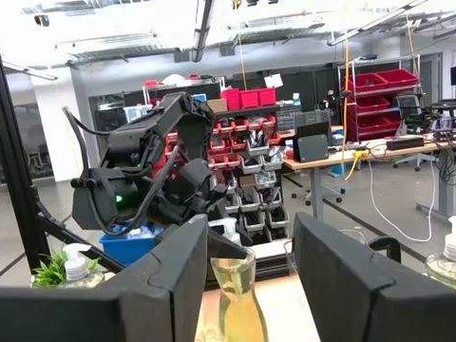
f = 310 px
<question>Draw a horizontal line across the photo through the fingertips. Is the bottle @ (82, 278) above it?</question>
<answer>No.</answer>
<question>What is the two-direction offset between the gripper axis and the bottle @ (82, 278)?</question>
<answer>It's 19.0 centimeters left and 21.6 centimeters down in the gripper's frame.</answer>
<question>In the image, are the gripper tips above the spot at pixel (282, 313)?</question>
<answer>Yes.</answer>
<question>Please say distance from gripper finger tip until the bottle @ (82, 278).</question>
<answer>About 36.9 centimeters straight-line.</answer>
